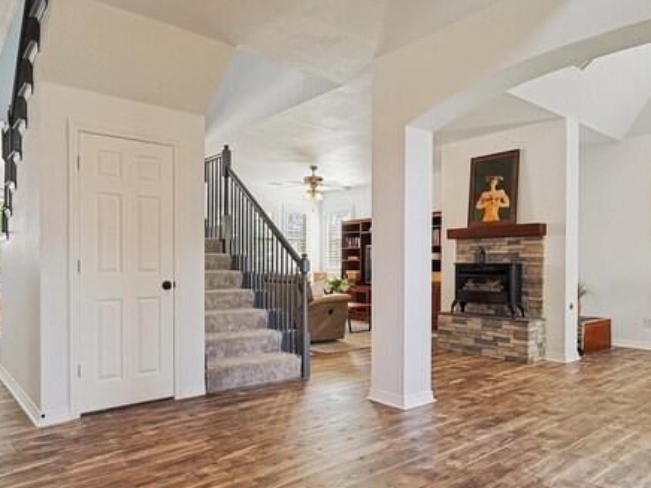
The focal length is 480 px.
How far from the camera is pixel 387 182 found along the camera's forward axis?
152 inches

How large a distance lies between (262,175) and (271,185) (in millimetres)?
1223

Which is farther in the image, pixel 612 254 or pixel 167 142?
pixel 612 254

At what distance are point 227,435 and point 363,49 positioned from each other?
10.1 ft

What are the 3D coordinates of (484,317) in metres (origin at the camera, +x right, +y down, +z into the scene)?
(1.93, 0.91, 5.89)

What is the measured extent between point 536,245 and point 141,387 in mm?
4676

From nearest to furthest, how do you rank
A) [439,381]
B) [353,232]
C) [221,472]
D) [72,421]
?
[221,472] → [72,421] → [439,381] → [353,232]

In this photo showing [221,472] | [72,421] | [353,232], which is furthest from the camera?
[353,232]

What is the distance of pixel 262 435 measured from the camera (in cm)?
303

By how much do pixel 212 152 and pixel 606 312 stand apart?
6335 millimetres

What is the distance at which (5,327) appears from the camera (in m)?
4.42

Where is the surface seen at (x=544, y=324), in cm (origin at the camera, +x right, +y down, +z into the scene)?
(254, 95, 566)

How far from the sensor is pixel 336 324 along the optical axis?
679 cm

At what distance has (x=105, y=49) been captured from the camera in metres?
3.24

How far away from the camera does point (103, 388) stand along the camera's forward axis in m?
3.43

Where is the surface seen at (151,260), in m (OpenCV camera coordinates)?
(-1.40, 0.14, 3.73)

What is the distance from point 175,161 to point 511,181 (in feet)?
13.6

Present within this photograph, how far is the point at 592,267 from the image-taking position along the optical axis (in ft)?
23.0

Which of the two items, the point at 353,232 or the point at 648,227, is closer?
the point at 648,227

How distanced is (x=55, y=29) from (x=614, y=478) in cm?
418

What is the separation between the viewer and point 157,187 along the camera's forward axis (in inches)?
148

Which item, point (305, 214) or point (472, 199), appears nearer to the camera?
point (472, 199)

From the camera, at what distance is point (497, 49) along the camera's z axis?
312 cm
